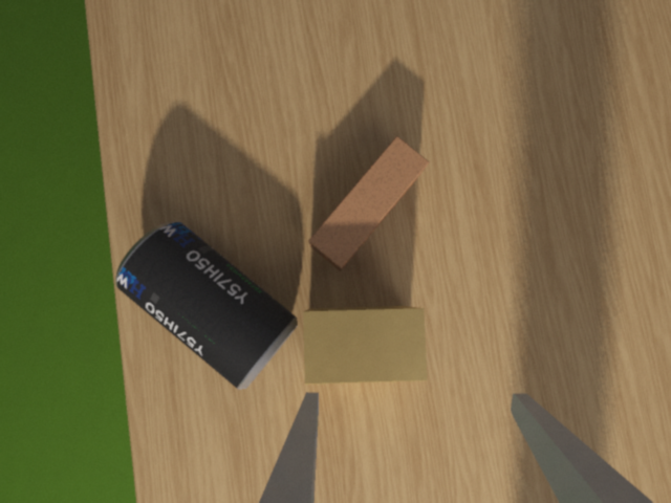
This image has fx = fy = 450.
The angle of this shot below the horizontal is 84 deg.
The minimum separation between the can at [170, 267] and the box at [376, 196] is 5 centimeters.
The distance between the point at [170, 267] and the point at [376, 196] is 15 centimeters.
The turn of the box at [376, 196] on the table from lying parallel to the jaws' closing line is 51 deg.
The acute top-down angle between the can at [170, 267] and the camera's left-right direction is 39 deg.
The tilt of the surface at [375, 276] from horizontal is 0 deg.
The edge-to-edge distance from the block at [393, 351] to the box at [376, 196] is 3 centimeters.
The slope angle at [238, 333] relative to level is 5 deg.
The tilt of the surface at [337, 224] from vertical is 90 deg.
